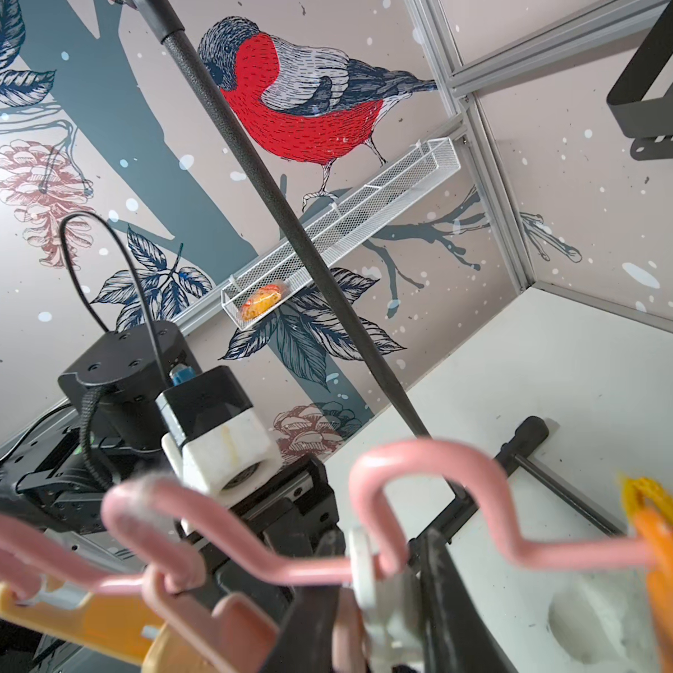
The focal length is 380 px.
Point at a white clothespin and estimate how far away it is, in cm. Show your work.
Location: (388, 601)
Edges: (357, 604), (418, 595)
Span in pixels = sqrt((418 - 357)^2 + (604 - 595)^2) = 62 px
Real span ≈ 1.3 cm
Depth = focal length * real span / span in pixels = 380 * 1.3 / 62 = 8.0 cm
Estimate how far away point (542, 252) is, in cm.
80.2
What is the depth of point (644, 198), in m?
0.553
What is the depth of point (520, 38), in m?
0.544
